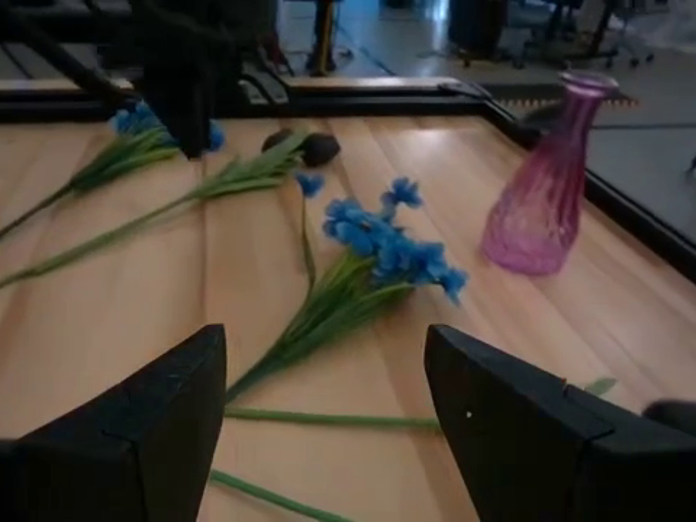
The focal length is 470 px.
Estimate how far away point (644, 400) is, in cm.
28.2
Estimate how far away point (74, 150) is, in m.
0.530
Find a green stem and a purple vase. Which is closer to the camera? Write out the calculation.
Green stem: pixel (248, 413), depth ≈ 26.5 cm
Purple vase: pixel (532, 224), depth ≈ 35.9 cm
Compare the depths: 26.5 < 35.9
Closer: green stem
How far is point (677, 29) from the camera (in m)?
4.175
